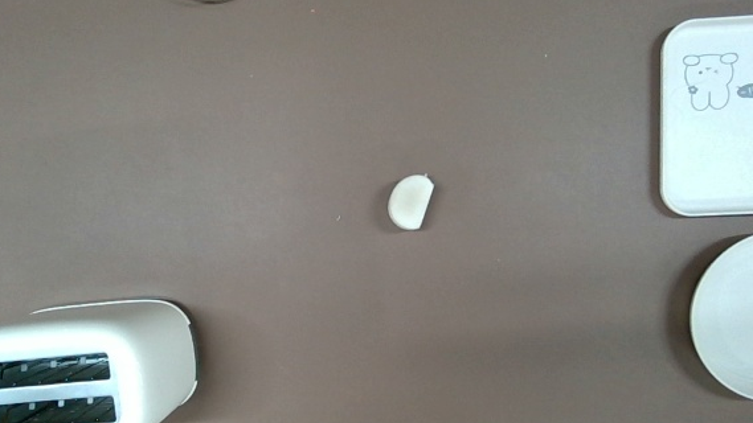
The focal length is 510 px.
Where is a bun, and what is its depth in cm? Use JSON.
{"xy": [412, 202], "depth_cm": 59.4}
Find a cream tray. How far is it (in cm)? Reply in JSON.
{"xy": [708, 123], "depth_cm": 58.1}
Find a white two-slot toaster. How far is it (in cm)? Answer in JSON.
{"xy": [58, 374], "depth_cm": 52.1}
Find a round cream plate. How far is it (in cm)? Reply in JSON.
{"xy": [727, 315], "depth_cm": 58.9}
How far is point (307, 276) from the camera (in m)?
0.621
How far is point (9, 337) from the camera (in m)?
0.489
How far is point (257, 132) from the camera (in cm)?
61.2
